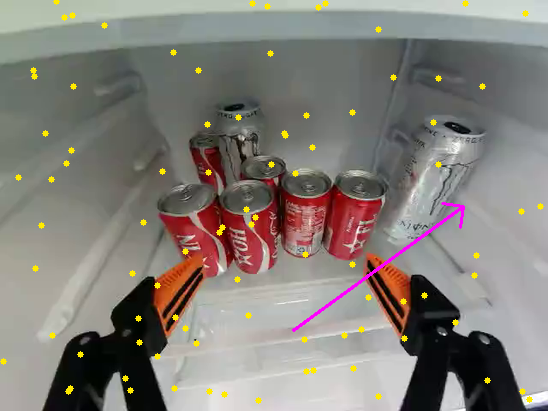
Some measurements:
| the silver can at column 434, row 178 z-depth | 20.7 cm |
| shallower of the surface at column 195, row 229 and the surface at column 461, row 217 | The surface at column 195, row 229 |
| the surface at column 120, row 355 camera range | 9.4 cm |
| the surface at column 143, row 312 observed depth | 11.1 cm |
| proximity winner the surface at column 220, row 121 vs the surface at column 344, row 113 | The surface at column 220, row 121 |
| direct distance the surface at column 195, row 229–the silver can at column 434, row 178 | 24.4 cm |
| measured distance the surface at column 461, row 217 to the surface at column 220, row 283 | 41.3 cm |
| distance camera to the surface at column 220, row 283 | 42.4 cm |
